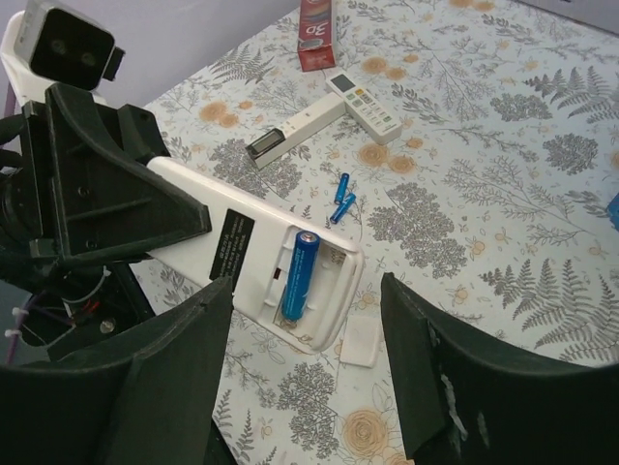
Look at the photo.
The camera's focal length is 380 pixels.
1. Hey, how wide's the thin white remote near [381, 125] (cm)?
4.0
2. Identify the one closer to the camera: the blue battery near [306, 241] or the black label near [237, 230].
blue battery
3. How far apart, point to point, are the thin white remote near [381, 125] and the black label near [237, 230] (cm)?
37.0
